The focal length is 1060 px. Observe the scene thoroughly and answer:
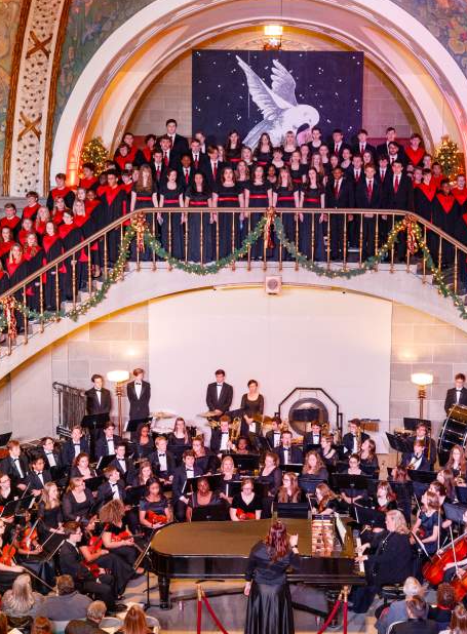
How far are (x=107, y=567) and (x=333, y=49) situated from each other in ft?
40.1

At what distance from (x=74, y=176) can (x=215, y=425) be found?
5560mm

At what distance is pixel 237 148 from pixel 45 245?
160 inches

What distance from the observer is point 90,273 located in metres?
15.6

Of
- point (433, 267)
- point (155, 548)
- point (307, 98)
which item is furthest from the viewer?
point (307, 98)

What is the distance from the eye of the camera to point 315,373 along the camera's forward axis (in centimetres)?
1804

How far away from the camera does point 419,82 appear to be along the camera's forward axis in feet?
63.9

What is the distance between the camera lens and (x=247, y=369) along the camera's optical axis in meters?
18.1

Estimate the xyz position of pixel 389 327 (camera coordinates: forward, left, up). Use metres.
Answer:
(17.85, -2.63, -0.18)

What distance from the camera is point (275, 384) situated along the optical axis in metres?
18.1

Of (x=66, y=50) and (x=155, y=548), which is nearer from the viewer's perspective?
(x=155, y=548)

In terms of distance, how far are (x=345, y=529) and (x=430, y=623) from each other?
165 centimetres

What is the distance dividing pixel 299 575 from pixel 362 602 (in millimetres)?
1865

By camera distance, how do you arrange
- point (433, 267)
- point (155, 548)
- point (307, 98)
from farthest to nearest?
point (307, 98)
point (433, 267)
point (155, 548)

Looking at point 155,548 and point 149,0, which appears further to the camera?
point 149,0

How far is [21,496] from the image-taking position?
12828 mm

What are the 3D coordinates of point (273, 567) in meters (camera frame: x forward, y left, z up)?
(9.65, -0.36, -2.28)

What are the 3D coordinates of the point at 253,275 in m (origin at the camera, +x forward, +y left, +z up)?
(15.85, -0.29, 0.62)

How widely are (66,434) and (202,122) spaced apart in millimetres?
7193

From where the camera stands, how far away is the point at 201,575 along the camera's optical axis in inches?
420

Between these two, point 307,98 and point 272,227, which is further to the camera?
point 307,98

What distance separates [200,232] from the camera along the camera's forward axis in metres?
15.6

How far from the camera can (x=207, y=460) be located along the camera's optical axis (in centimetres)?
1374
